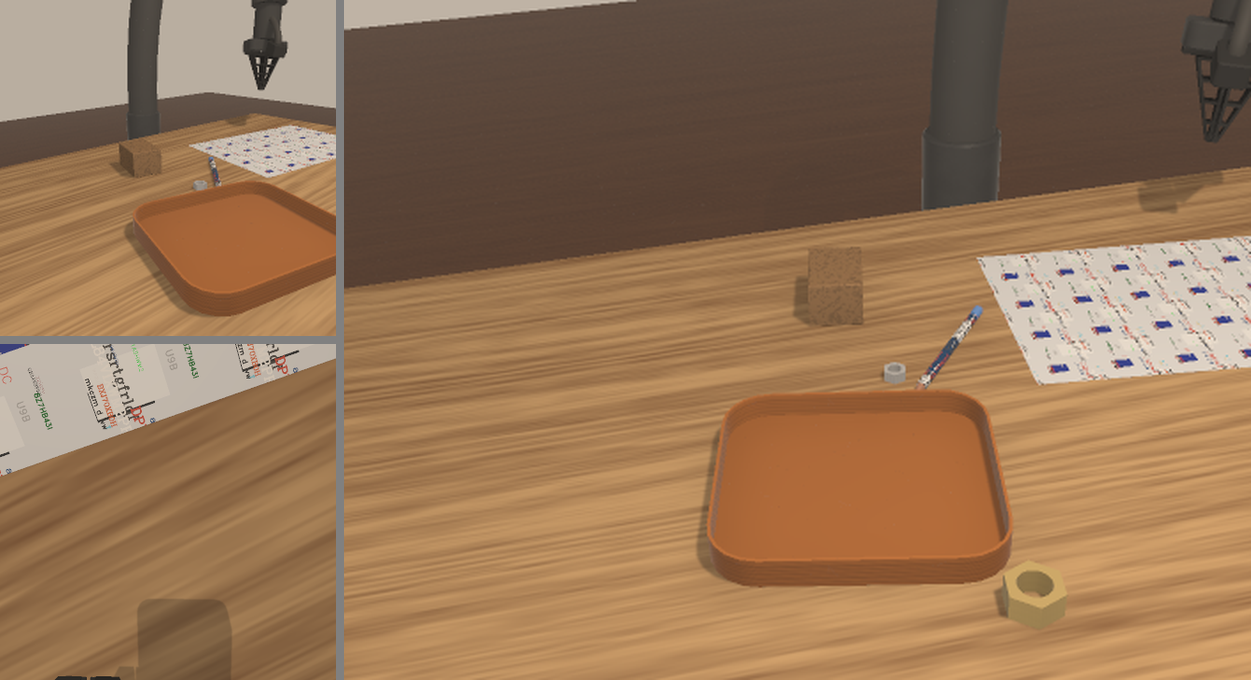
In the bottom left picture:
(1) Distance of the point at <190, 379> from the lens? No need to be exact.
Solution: 16 cm
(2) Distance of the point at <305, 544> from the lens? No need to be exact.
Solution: 18 cm
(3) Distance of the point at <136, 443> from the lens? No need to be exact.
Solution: 16 cm
